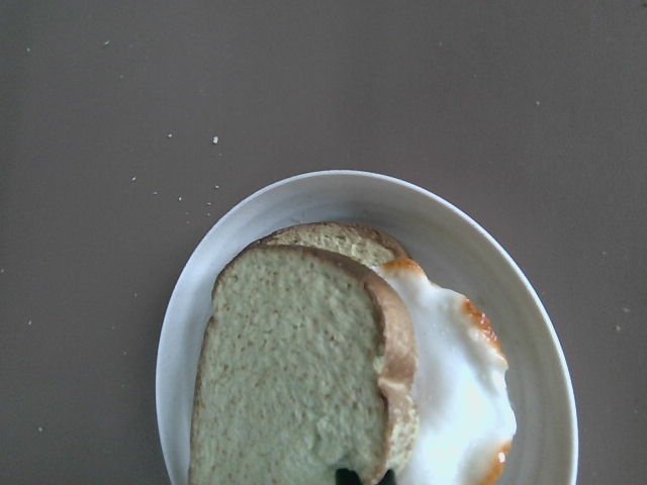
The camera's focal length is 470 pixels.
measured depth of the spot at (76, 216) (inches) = 13.6
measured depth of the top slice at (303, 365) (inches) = 7.1
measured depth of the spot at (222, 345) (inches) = 8.4
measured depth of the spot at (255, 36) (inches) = 10.8
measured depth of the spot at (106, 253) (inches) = 12.8
